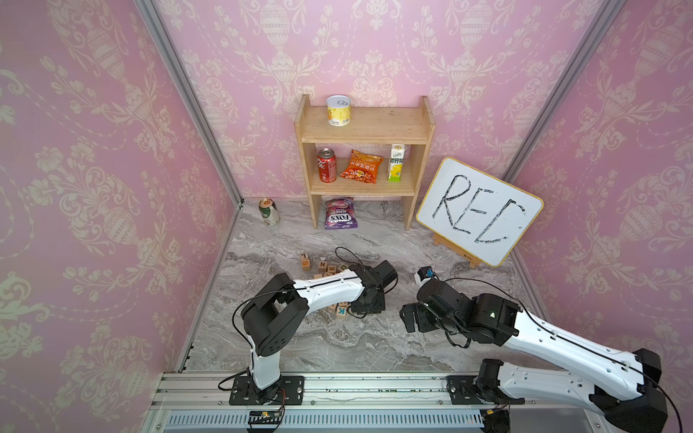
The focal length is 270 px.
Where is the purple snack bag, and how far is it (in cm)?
(340, 213), 112.7 cm
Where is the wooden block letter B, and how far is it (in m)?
(304, 257), 1.003 m
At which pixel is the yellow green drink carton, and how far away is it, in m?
(397, 152), 0.898 m
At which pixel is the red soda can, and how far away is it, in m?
(327, 159), 0.908 m
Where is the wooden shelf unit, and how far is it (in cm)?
(414, 126), 84.2 cm
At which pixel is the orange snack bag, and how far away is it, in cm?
(363, 167), 98.6 cm
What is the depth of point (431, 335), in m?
0.854
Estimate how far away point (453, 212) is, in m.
0.977
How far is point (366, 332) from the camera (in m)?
0.860
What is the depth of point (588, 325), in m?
0.787
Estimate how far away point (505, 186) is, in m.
0.861
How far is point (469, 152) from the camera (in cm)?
107.0
